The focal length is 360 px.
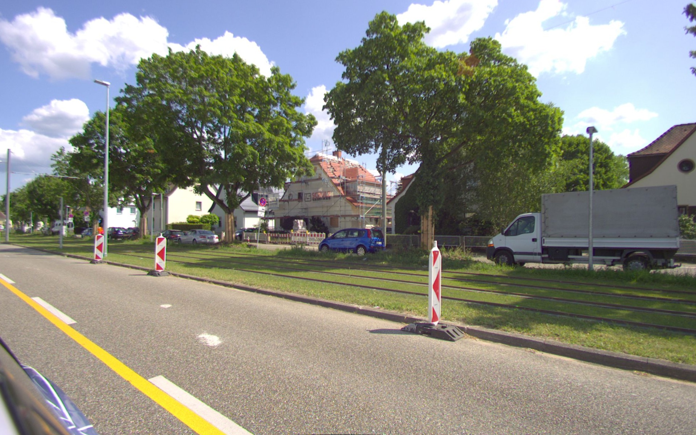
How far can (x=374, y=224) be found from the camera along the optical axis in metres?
40.2

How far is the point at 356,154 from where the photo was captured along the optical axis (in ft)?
64.5

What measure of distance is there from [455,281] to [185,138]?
21.6m

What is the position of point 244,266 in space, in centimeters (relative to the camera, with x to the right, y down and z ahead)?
(-392, 197, 1449)

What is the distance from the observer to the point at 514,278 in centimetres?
1102

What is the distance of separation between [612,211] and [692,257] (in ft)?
27.5

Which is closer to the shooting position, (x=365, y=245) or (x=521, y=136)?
(x=521, y=136)

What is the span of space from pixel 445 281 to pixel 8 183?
50203 millimetres

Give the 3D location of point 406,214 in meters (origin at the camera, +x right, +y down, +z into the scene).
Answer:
(5.82, -0.14, 32.84)

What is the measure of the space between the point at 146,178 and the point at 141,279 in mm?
28207

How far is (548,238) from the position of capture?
13111 millimetres

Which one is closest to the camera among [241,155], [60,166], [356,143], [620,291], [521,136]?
[620,291]

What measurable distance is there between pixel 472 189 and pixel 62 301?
886 inches

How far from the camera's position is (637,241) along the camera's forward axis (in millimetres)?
11441

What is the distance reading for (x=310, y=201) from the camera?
131ft

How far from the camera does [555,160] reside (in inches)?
546

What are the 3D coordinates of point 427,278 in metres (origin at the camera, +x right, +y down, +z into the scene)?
(2.60, 1.85, 11.04)

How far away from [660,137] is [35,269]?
3469 cm

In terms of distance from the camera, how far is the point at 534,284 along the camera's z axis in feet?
32.3

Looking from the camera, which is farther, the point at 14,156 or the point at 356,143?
the point at 14,156

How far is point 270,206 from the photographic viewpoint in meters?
44.5

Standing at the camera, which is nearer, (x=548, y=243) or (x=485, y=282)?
(x=485, y=282)

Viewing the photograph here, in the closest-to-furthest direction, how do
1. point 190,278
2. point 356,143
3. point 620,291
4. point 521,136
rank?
point 620,291 < point 190,278 < point 521,136 < point 356,143
